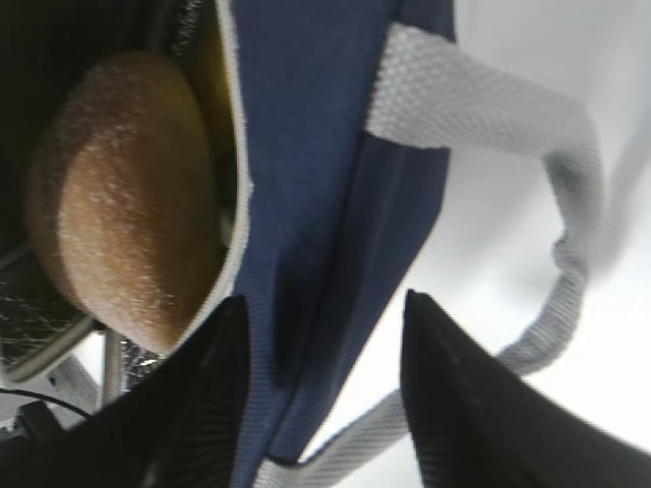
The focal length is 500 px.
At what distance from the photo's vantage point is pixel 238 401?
0.353 ft

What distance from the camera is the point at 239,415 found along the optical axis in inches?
4.31

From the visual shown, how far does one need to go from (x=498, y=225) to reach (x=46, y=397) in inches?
21.82

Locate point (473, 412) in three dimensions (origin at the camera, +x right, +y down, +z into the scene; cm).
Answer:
(2.1, 2.7, 7.2)

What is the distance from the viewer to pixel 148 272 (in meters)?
0.184

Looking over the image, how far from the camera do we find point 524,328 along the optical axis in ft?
0.793

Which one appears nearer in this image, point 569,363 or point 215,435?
point 215,435

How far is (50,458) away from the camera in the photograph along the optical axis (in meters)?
0.062

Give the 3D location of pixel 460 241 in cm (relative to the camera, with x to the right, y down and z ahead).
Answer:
(6.9, 0.8, 25.9)

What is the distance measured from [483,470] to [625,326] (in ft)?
0.612

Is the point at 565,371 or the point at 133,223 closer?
the point at 133,223

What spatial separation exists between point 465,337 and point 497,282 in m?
0.163

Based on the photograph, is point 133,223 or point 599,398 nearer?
point 133,223

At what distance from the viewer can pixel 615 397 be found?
222 millimetres

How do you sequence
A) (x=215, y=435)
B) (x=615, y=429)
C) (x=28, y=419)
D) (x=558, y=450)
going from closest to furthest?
1. (x=558, y=450)
2. (x=215, y=435)
3. (x=615, y=429)
4. (x=28, y=419)

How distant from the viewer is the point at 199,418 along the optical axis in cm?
7.8

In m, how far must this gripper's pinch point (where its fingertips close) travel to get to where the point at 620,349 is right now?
0.164

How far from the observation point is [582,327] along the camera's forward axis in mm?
227

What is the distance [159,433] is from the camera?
6.7 cm

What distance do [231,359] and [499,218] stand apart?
0.183m

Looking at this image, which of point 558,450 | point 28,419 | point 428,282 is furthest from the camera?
point 28,419

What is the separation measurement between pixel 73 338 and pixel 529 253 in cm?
22.2

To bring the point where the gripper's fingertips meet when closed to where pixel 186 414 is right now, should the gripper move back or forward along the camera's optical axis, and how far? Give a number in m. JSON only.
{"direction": "back", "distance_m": 0.049}

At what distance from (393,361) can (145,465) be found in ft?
0.795

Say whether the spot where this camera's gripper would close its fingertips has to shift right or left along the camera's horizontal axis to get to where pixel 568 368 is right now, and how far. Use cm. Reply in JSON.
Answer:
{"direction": "right", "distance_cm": 11.2}

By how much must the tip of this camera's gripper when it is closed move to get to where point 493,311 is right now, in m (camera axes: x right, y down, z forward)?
(0.084, 0.018, 0.130)

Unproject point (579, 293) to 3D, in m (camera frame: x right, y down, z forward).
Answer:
(0.110, 0.030, 0.220)
